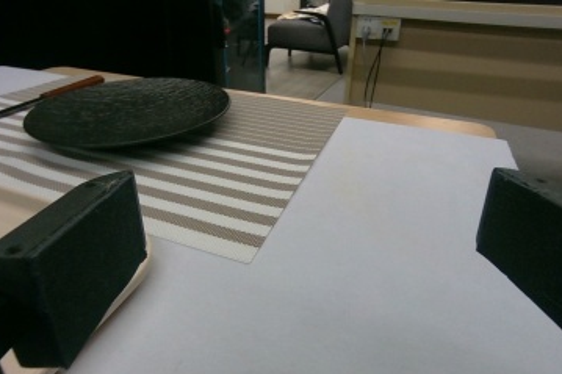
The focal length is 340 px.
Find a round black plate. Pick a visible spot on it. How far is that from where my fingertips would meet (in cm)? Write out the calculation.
Where the fingertips would meet: at (312, 207), depth ≈ 11.2 cm
Round black plate: at (119, 113), depth ≈ 38.8 cm
Forward = object depth - fingertip depth = 38.8 - 11.2 = 27.6 cm
Right of the fingertips ≈ -19.9 cm
Down from the fingertips ≈ -9.1 cm
Distance = √(forward² + right² + down²) = √(27.6² + (-19.9)² + (-9.1)²) = 35.2 cm
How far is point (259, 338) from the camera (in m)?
0.17
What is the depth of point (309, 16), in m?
3.03
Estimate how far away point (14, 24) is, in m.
0.90
